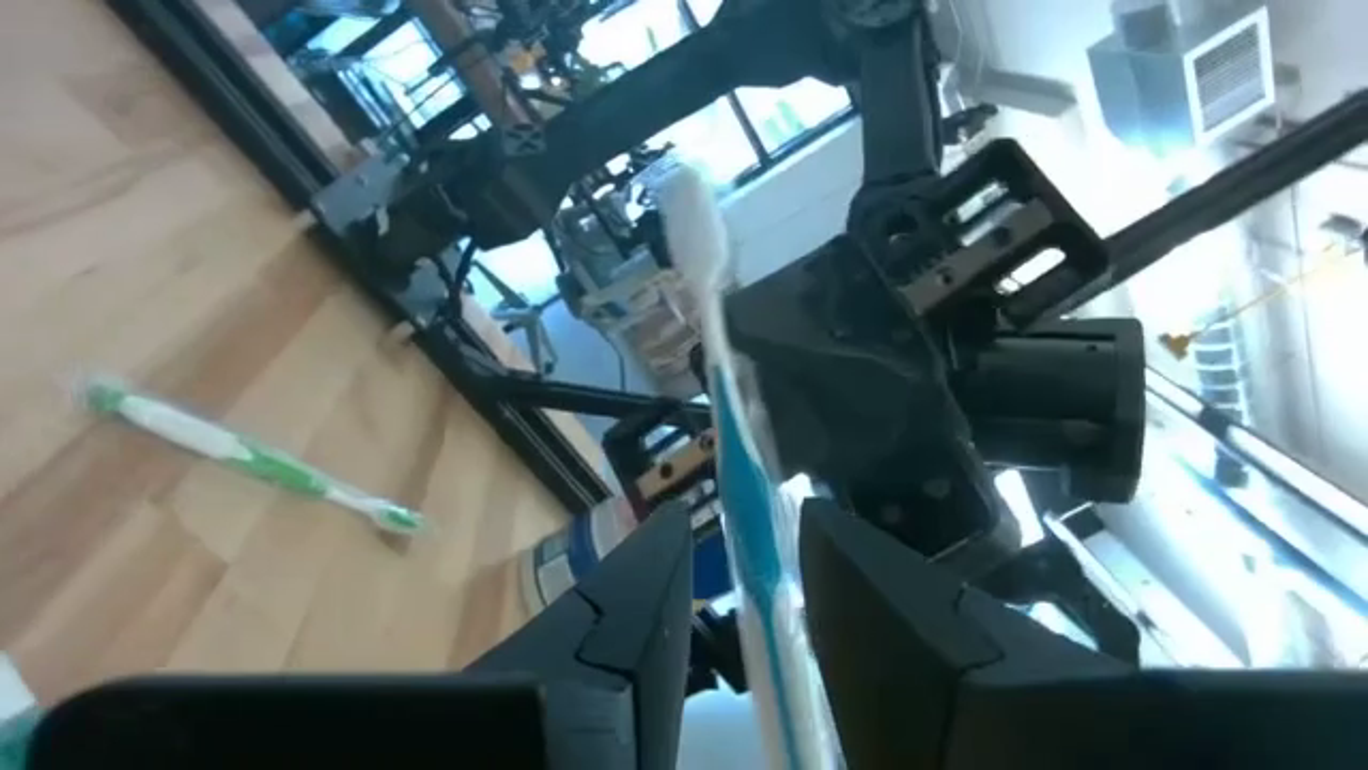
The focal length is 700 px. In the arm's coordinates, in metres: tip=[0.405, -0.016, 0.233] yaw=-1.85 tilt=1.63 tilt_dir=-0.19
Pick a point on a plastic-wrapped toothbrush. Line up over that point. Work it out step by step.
Plastic-wrapped toothbrush: at (107, 396)
Going straight down, the gripper lands: below the image
Error right in the image ≈ -0.120 m
Error up in the image ≈ 0.186 m
Image right, in the arm's axes = (cos(yaw), sin(yaw)) = (cos(-1.85), sin(-1.85)) = (-0.276, -0.961)
Image up, in the arm's axes = (-sin(yaw), cos(yaw)) = (0.961, -0.276)
Move = error right · image right + error up · image up = -0.120 · (-0.276, -0.961) + 0.186 · (0.961, -0.276) = (0.212, 0.064) m
Goal = tip + move = (0.405, -0.016) + (0.212, 0.064) = (0.617, 0.048) m
Length of the move = √(0.212² + 0.064²) = 0.221 m
Lined up to begin with (within 0.02 m)? 0.221 ≥ 0.02, so no
